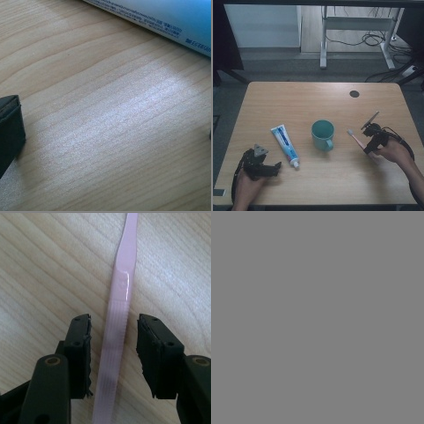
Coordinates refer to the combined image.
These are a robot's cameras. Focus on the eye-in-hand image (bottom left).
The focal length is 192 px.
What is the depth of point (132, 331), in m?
0.122
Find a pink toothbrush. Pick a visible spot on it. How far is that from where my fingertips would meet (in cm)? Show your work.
Where the fingertips would meet: at (112, 333), depth ≈ 11.2 cm
Pink toothbrush: at (118, 319), depth ≈ 12.0 cm
Ahead = object depth − fingertip depth = 12.0 − 11.2 = 0.8 cm
Right of the fingertips ≈ 0.4 cm
Down from the fingertips ≈ -0.8 cm
Distance = √(ahead² + right² + down²) = √(0.8² + 0.4² + (-0.8)²) = 1.2 cm
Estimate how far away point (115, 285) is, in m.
0.118
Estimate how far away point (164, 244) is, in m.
0.113
